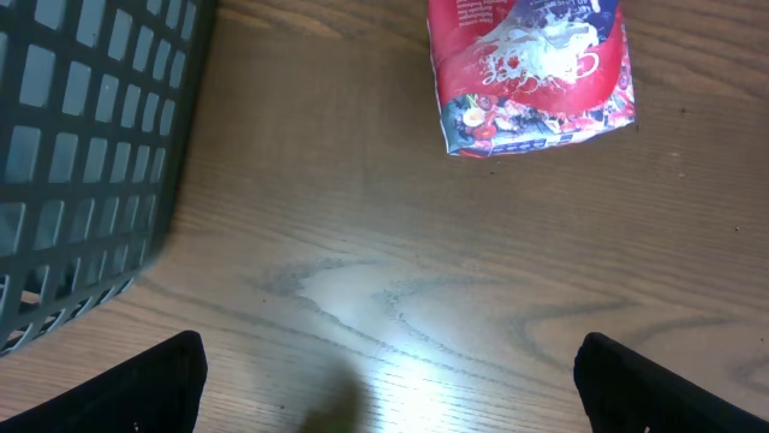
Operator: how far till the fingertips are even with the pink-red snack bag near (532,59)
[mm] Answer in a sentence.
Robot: In the gripper's forward direction, the gap from the tips to the pink-red snack bag near (532,59) measures 212 mm.
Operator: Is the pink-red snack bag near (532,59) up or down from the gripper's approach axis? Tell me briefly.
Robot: You'd move up.
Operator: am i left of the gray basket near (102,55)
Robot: Nope.
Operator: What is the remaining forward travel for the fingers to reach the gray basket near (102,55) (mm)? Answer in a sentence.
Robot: Along where the gripper points, the separation between its tips and the gray basket near (102,55) is 156 mm.
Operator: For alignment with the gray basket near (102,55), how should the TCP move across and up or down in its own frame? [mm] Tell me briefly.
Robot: Go 154 mm to the left and 59 mm up.
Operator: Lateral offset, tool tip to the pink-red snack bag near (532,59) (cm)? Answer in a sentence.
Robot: The sideways correction needed to align the end effector with the pink-red snack bag near (532,59) is 9.9 cm to the right.
